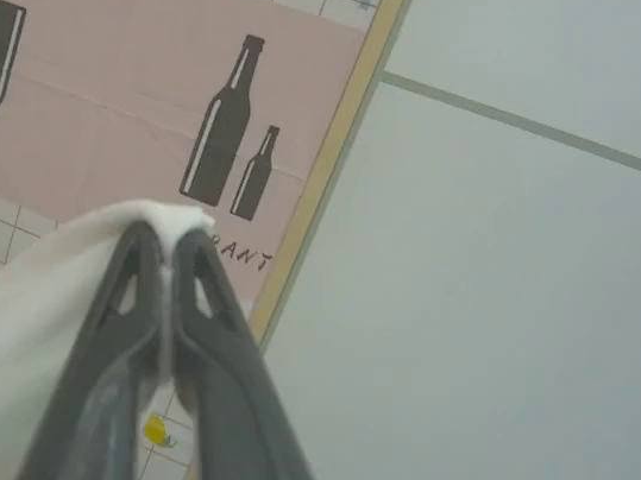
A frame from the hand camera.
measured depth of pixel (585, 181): 82.9 cm
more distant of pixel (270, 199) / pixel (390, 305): pixel (390, 305)
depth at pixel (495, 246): 84.8 cm
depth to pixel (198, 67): 60.6 cm
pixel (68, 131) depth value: 61.7 cm
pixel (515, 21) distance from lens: 77.1 cm
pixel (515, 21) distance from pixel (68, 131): 54.7 cm
